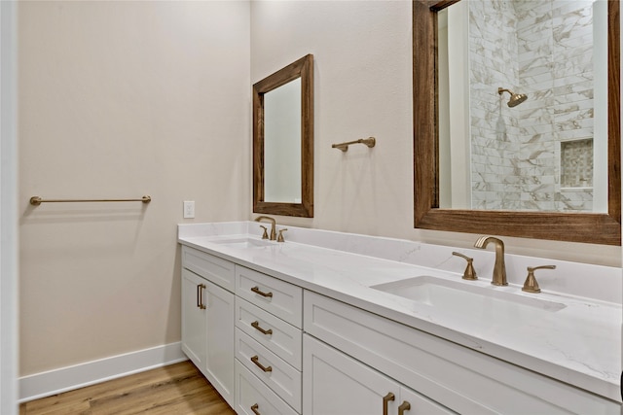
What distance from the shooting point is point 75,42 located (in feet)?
6.88

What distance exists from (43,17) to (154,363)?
2.10 m

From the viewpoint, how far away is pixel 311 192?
211 centimetres

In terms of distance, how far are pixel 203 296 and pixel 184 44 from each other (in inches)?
64.5

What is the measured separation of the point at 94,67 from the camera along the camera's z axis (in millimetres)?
2154

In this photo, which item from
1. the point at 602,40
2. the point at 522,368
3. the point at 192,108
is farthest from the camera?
the point at 192,108

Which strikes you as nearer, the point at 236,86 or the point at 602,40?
the point at 602,40

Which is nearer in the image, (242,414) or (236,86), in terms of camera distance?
(242,414)

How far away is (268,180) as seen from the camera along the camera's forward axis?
8.35ft

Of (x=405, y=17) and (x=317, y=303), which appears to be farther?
(x=405, y=17)

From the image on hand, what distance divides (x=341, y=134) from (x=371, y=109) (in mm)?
229

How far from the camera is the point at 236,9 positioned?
8.73ft

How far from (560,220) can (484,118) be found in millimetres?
439

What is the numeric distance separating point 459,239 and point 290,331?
28.0 inches

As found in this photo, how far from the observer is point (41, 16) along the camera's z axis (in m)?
2.00

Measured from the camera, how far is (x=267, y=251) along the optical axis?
6.34 ft

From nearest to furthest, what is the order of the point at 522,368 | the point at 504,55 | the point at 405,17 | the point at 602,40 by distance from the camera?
the point at 522,368 < the point at 602,40 < the point at 504,55 < the point at 405,17

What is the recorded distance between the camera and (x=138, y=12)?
2279 millimetres

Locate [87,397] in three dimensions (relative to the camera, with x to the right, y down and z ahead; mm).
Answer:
(-1211, 1025, 2006)

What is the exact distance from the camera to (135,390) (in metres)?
2.07

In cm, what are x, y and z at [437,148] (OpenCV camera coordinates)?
(50, -23, 146)

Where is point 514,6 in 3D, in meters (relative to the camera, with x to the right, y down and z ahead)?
(0.67, -0.66, 1.22)

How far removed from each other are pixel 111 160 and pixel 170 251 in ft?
2.17
